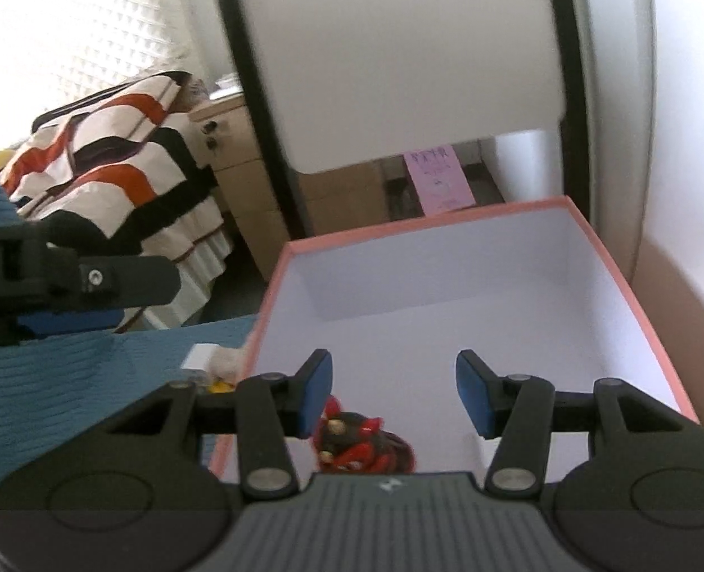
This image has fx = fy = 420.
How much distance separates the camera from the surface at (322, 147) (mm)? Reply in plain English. I'd say 400 mm.
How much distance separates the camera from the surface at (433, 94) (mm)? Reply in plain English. I'd say 361 mm.
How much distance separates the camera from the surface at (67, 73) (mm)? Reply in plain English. I'd say 1096 mm.
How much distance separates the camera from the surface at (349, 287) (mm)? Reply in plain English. I'd say 461 mm.
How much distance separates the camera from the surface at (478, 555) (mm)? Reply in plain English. I'd say 42 mm.
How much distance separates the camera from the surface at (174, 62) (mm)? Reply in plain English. I'd say 1084 mm.
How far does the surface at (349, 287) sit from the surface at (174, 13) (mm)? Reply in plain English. Just about 1168 mm.
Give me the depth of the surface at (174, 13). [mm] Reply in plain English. I'd estimate 1019 mm.
